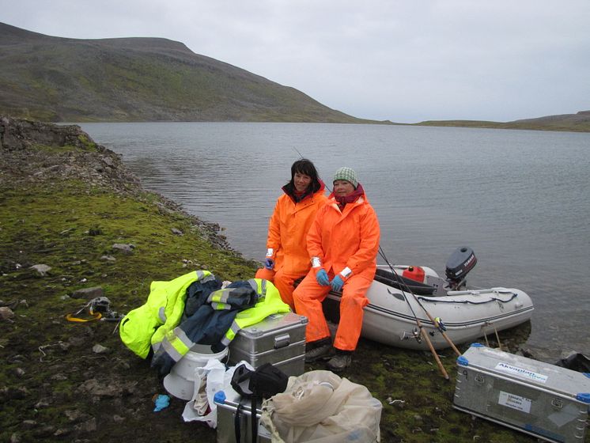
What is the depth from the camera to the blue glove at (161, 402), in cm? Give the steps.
Opposite edges: (160, 394), (160, 411)
Physical size across the line of sight ≈ 14.8 cm
Size in pixels = 411 - 394 = 17 px
Focal length ≈ 470 px
Depth = focal length * physical size / size in pixels = 470 * 14.8 / 17 = 409.2 cm
